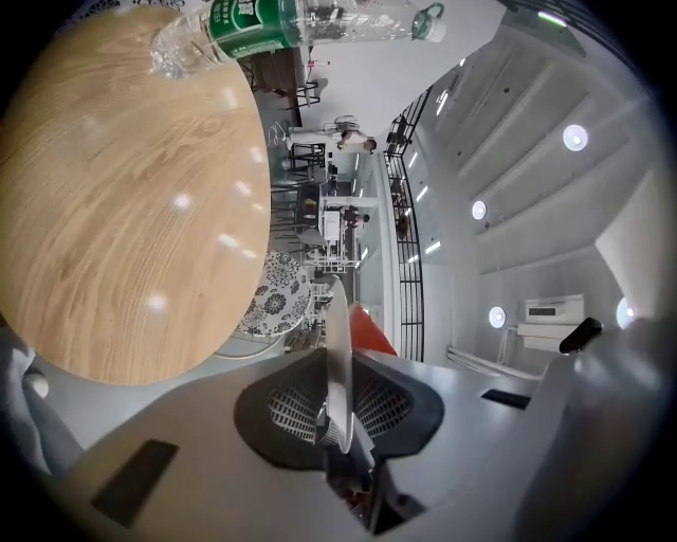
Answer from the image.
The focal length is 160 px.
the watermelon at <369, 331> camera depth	5.2 inches
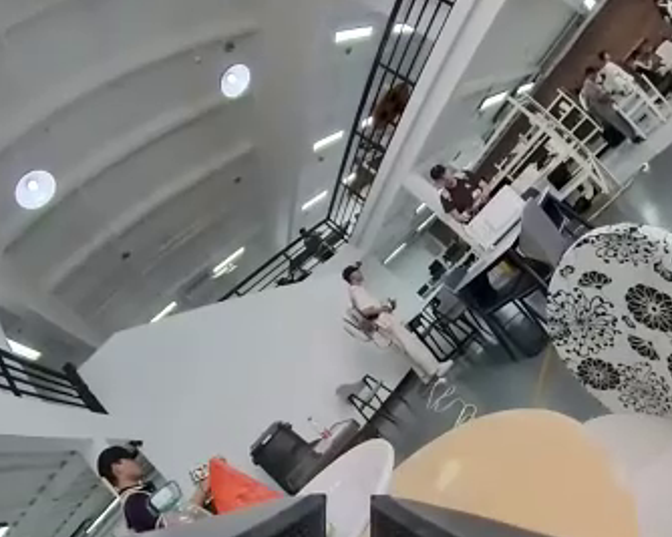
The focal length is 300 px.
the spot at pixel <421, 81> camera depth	146.9 inches
